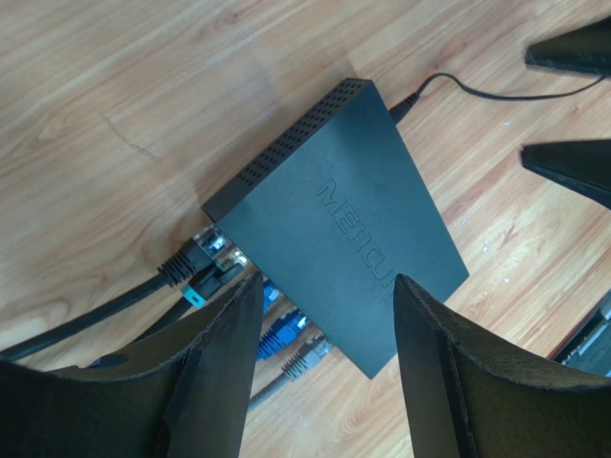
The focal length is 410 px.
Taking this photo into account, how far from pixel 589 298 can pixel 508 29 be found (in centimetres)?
33.6

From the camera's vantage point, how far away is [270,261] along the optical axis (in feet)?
0.667

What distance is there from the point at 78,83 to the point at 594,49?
0.639 feet

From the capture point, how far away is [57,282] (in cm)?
18.6

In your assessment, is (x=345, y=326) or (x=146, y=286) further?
(x=345, y=326)

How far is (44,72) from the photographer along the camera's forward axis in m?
0.158

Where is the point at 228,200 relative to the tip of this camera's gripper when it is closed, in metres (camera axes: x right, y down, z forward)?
(-0.043, -0.034, 0.043)

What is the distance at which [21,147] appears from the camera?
16.3 cm

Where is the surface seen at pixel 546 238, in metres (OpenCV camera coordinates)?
(0.217, 0.008, 0.358)

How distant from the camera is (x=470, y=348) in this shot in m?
0.081

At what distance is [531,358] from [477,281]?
0.892 ft

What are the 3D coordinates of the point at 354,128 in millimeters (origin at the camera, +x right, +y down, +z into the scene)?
(24, -48, 198)

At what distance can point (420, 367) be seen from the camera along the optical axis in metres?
0.103

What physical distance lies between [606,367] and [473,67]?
49.2 centimetres

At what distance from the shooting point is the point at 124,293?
19.9cm

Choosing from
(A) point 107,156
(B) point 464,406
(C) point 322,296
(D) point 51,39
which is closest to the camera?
(B) point 464,406

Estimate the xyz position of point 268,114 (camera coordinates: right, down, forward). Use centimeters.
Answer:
(-1.8, -5.6, 20.3)

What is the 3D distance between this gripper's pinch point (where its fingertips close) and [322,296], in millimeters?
79

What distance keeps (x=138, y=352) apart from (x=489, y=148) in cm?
27.1

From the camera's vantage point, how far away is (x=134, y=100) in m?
0.175

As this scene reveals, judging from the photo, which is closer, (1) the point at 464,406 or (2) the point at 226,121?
(1) the point at 464,406

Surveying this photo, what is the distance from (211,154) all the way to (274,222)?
1.70 inches

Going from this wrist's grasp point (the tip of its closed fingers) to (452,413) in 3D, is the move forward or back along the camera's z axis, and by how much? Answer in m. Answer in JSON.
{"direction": "back", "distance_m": 0.072}

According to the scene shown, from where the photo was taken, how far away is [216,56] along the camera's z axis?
183 millimetres

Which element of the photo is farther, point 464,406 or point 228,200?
point 228,200

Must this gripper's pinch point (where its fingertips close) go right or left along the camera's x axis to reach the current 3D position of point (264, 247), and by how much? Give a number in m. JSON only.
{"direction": "left", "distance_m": 0.027}

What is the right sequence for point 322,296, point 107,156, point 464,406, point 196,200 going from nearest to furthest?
point 464,406
point 107,156
point 196,200
point 322,296
